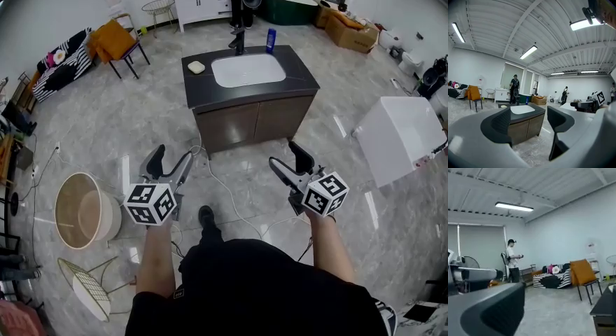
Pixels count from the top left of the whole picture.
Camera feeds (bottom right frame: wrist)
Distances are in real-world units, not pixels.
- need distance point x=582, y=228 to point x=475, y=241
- 3.81m
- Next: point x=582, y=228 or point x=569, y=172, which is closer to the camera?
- point x=569, y=172
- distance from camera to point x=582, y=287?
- 3.20m
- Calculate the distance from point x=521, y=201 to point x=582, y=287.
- 3.03m
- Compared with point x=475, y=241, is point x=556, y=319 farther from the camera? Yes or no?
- no
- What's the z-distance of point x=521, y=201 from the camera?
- 3.21m
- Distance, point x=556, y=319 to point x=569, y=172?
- 3.10m
